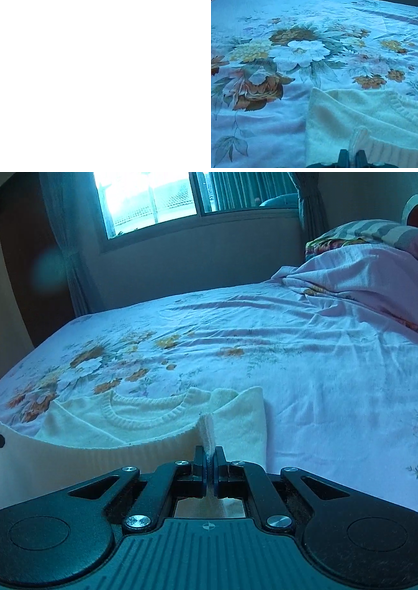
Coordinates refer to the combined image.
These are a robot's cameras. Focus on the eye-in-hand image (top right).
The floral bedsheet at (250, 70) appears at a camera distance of 40.6cm.
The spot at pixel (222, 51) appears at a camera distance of 48.5cm.
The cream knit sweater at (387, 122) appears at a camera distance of 29.3cm.
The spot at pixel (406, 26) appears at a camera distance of 67.0cm.
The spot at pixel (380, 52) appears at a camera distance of 49.1cm.
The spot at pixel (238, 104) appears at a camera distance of 33.5cm.
